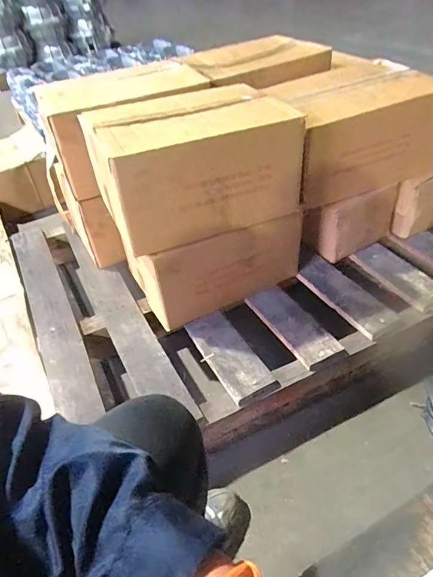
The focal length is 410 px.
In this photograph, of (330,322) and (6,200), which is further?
(6,200)

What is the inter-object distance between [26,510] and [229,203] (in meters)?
0.640

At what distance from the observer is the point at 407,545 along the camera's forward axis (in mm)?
473

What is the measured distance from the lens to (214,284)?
90.6 cm

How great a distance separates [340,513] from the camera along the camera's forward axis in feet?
2.453

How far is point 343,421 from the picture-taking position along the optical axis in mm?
890

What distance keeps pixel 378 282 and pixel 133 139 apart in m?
0.674

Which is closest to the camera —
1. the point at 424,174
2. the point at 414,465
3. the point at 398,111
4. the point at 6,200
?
the point at 414,465

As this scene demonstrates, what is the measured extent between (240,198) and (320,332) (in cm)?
32.9

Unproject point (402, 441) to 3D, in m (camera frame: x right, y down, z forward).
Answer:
(0.376, 0.311, 0.834)

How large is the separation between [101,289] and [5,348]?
26.8 cm

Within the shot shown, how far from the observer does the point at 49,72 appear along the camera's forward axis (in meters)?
1.900

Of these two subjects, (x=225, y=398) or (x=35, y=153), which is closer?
(x=225, y=398)

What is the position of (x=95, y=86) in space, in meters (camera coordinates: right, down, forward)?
(-0.270, -0.454, 0.924)

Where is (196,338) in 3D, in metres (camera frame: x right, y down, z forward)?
(-0.044, 0.110, 0.896)

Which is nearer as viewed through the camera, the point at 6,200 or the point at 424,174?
the point at 424,174

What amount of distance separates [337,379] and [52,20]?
1941 mm

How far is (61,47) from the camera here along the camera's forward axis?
83.93 inches

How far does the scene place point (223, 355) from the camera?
33.97 inches

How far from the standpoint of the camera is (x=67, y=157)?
908 mm

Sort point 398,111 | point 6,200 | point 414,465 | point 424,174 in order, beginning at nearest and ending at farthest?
point 414,465, point 398,111, point 424,174, point 6,200

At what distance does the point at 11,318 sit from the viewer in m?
1.101

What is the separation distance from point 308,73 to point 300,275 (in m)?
0.520
